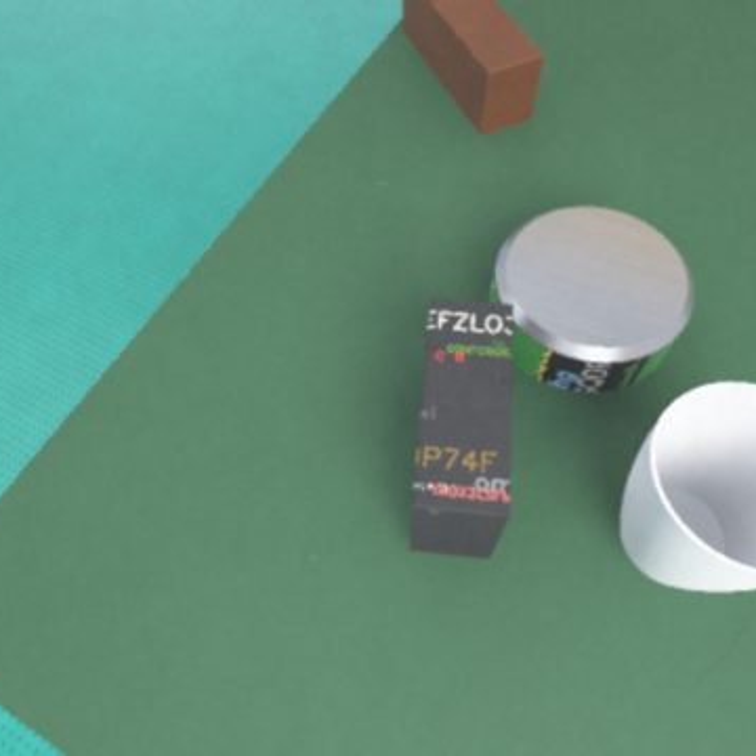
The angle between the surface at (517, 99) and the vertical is 0°.
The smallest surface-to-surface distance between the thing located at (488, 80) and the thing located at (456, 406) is 159 mm.
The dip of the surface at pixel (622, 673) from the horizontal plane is 0°.
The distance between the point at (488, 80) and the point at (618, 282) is 140 mm.
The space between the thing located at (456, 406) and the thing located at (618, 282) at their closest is 10 mm.
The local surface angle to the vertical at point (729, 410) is 4°.
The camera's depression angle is 61°.
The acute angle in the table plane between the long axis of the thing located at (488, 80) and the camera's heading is 19°.
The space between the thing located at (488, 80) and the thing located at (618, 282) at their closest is 90 mm.
